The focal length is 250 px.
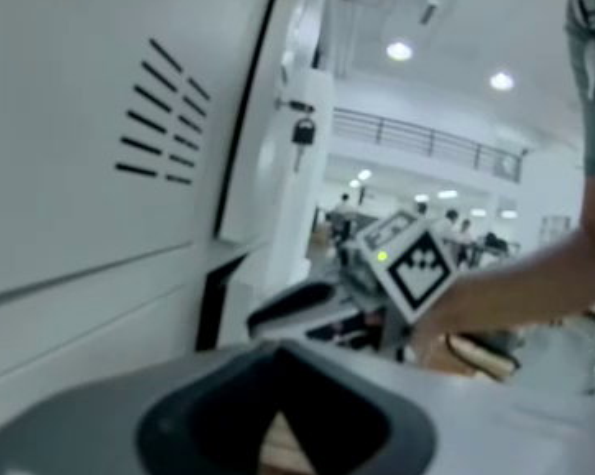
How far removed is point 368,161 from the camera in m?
6.032

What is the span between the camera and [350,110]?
5.817 metres

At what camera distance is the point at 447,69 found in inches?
183.10

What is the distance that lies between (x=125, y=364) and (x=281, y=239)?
42.0 cm

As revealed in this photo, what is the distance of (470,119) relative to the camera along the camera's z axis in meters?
5.394

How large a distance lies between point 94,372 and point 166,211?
9.7cm

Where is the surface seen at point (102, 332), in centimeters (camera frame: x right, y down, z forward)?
(-9.4, 4.9, 9.7)

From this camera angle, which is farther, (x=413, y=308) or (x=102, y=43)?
(x=413, y=308)

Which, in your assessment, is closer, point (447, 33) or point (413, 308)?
point (413, 308)

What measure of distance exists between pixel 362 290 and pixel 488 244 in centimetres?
330.8

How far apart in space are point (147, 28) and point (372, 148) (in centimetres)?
655.6

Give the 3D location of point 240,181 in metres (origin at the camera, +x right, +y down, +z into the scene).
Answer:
(-0.048, -0.048, 0.203)

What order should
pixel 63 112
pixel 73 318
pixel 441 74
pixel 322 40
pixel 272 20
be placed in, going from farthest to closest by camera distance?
pixel 441 74
pixel 322 40
pixel 272 20
pixel 73 318
pixel 63 112

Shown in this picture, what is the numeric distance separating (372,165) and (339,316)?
6434 mm

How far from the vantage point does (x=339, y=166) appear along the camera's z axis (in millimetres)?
6168

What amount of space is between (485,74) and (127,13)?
7.139m

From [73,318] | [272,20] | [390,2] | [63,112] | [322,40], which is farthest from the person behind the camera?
[322,40]

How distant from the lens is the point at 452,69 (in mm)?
4584

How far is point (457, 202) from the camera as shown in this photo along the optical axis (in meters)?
5.899

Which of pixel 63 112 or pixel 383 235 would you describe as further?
pixel 383 235

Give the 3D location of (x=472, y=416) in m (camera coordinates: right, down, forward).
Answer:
(0.042, 0.043, 0.046)

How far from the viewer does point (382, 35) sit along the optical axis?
13.706 feet

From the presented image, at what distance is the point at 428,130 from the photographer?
18.461 ft
